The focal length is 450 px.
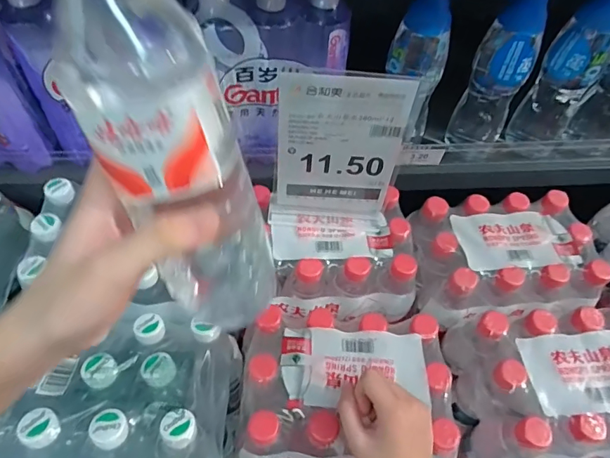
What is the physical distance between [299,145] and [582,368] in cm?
40.4

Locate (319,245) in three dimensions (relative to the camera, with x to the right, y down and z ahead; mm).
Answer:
(19, 21, 589)

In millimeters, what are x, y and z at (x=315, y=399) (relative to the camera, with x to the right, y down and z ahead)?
(11, 177, 470)

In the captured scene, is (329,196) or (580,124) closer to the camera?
(329,196)

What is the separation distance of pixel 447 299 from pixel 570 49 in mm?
345

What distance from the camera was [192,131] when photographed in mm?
201

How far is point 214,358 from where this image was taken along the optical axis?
19.34 inches

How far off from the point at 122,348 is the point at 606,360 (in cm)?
53.4

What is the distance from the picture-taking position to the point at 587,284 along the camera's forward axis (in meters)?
0.610

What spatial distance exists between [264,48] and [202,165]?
33.5cm

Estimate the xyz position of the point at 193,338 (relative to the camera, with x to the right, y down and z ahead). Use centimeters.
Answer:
(-12.0, 11.9, 49.0)

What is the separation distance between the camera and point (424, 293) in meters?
0.631

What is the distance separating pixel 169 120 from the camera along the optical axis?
0.632 ft

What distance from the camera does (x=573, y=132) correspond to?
0.704m

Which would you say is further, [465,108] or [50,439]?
[465,108]

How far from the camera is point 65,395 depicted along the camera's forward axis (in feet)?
1.432

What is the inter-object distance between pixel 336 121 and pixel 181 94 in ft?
1.025

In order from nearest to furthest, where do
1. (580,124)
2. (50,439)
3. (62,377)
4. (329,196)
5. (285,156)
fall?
(50,439) < (62,377) < (285,156) < (329,196) < (580,124)

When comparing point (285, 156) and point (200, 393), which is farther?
point (285, 156)

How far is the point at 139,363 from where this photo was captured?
1.527ft

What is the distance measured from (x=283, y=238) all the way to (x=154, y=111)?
0.406 m

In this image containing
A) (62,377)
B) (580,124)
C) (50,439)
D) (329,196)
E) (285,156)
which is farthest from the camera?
(580,124)

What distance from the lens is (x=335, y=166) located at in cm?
54.4
